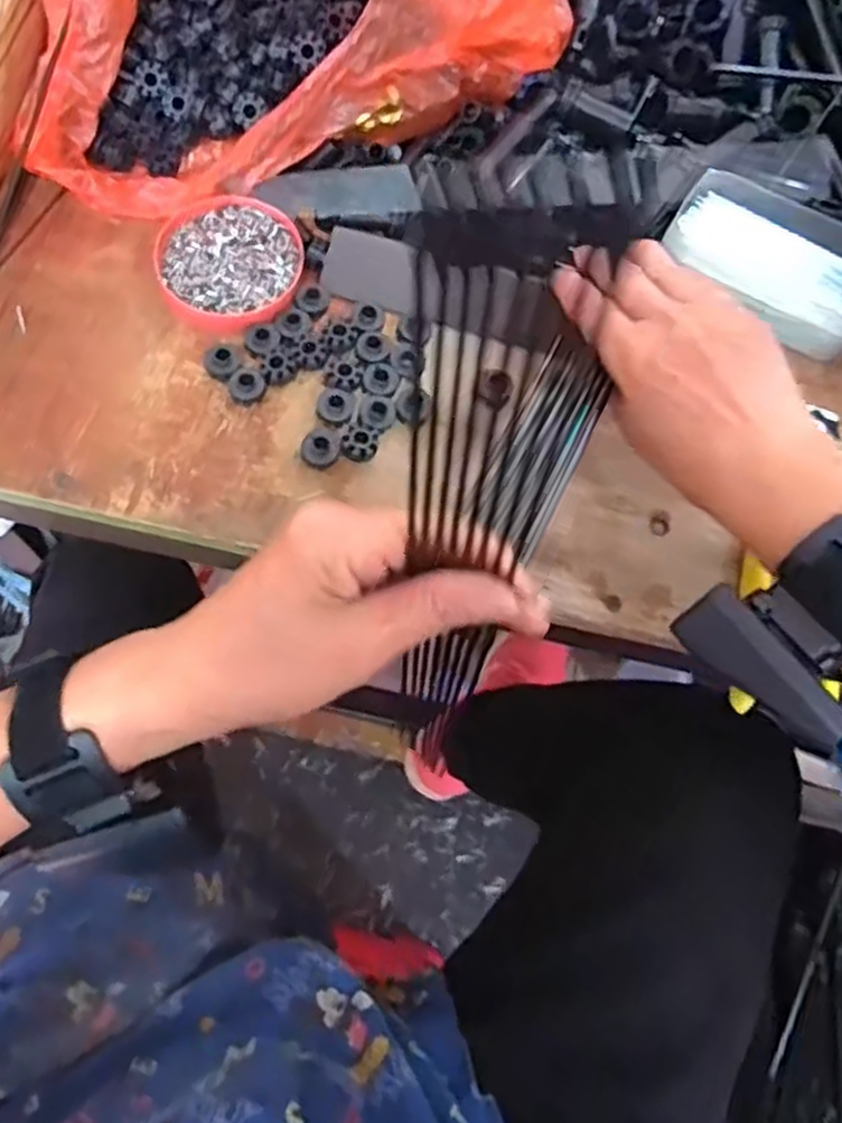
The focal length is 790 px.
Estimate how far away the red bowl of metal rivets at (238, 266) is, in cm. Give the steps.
Edge pixels: (153, 266), (303, 266)
Real span: about 8.4 cm
Span in the image = 303 - 153 = 150 px
Distance from the camera = focal length * real span / span in the image = 790 * 8.4 / 150 = 44.2 cm
